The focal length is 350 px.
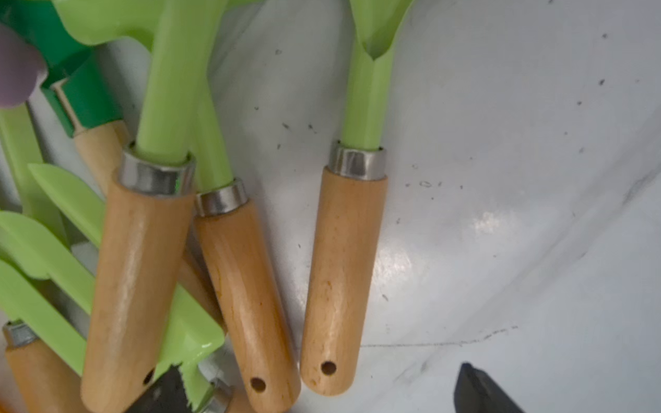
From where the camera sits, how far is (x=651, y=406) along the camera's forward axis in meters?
0.151

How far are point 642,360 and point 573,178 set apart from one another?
0.080 m

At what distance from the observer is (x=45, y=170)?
0.385 feet

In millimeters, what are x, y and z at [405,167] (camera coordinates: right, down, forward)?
(27, -13, 128)

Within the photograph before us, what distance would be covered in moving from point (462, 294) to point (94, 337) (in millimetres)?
130

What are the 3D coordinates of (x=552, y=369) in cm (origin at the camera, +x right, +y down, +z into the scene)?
(9.2, 6.2, 14.9)

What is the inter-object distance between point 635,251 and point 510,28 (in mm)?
90

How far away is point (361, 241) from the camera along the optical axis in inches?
4.61

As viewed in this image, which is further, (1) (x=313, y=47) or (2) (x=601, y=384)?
(2) (x=601, y=384)

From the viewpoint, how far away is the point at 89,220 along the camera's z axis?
0.123 m

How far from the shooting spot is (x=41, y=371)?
15.2cm

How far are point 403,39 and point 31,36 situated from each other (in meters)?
0.123

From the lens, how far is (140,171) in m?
0.092

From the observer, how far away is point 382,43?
103mm

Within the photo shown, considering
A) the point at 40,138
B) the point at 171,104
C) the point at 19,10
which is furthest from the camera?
the point at 40,138

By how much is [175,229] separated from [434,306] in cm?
10.2

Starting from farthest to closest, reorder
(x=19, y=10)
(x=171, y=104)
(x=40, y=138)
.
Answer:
(x=40, y=138) → (x=19, y=10) → (x=171, y=104)

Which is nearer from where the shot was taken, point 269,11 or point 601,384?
point 269,11

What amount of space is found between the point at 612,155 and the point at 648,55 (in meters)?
0.030

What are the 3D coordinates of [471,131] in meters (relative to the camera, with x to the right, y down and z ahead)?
(0.049, -0.025, 0.122)

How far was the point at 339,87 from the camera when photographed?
120mm

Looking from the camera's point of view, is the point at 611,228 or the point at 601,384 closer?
the point at 611,228

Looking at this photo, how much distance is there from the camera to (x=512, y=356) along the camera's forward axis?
149mm
